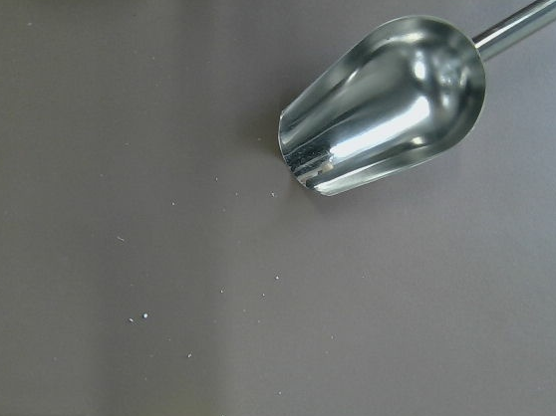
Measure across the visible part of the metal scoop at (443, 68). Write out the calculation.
Physical size ~ 8.2 cm
Edge pixels: (401, 18), (480, 111)
Size in pixels = sqrt((480 - 401)**2 + (111 - 18)**2) = 122 px
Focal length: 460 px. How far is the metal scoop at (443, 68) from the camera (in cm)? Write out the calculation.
Distance = focal length * physical size / size in pixels = 460 * 8.2 / 122 = 30.9 cm
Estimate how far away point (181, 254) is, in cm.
34.6
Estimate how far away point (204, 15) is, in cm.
34.7
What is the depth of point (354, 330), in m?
0.349
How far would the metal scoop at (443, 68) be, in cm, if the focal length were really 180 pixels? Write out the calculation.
Distance = focal length * physical size / size in pixels = 180 * 8.2 / 122 = 12.1 cm
